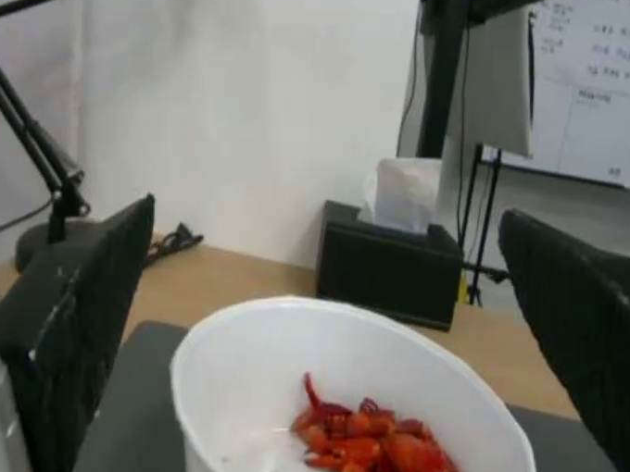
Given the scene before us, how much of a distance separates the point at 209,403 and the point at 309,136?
470mm

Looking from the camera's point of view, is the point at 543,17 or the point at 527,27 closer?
the point at 527,27

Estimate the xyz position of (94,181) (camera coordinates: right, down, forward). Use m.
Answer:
(-0.384, -0.071, 0.761)

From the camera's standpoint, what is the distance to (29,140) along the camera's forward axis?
1.845 feet

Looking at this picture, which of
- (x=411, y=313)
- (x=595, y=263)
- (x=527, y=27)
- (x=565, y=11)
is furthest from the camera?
(x=565, y=11)

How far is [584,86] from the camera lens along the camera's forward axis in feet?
8.683

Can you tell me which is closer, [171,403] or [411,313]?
[171,403]

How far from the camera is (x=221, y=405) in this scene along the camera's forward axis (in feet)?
1.131

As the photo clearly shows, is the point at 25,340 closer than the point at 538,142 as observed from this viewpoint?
Yes

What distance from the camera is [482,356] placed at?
62.7 centimetres

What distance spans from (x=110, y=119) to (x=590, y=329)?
779mm

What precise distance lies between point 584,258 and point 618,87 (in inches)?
122.55

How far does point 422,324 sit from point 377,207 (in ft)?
0.469

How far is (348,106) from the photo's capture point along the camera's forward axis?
73.3 cm

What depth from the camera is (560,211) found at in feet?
9.590

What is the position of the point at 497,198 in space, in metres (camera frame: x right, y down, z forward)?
(1.151, -0.182, 2.911)

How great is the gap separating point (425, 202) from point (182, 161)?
0.400 m

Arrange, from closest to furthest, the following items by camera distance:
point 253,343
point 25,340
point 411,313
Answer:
point 25,340
point 253,343
point 411,313

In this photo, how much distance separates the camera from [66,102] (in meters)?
0.704

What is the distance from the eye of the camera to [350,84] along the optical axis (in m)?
0.727

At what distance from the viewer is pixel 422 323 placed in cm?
66.6

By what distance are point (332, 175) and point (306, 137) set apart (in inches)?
2.52

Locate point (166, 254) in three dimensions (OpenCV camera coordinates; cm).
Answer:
(-23.2, 2.1, 69.1)
